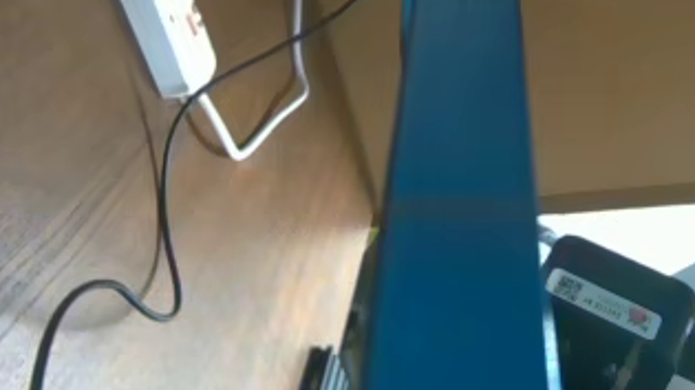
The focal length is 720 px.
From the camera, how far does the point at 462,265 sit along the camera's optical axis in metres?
0.07

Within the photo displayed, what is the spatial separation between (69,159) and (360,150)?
0.60m

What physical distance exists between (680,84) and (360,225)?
1.522ft

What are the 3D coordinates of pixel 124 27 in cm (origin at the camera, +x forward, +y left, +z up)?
(52.5, 15.3, 11.8)

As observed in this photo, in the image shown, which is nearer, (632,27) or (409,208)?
(409,208)

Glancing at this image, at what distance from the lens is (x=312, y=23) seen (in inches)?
34.90

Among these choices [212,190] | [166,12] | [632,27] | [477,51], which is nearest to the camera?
[477,51]

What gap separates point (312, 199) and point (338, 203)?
0.09 meters

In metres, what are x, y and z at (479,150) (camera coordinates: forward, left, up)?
(0.085, -0.016, 0.005)

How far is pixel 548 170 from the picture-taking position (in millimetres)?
990

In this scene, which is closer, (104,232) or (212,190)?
(104,232)

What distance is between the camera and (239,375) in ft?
2.07

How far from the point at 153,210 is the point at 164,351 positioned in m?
0.10

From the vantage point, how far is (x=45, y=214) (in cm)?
43.8

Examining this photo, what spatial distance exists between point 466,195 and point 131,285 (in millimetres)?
454

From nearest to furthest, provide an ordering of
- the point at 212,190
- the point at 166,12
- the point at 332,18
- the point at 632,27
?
the point at 166,12 < the point at 212,190 < the point at 632,27 < the point at 332,18

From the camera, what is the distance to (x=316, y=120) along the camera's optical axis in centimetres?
86.4

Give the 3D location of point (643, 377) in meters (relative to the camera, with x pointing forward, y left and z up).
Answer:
(0.186, -0.079, -0.049)

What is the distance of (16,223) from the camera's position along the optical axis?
41.9 cm

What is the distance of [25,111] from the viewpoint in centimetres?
43.0

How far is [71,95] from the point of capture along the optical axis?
468 millimetres

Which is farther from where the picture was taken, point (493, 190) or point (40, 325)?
point (40, 325)

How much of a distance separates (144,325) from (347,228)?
0.45m
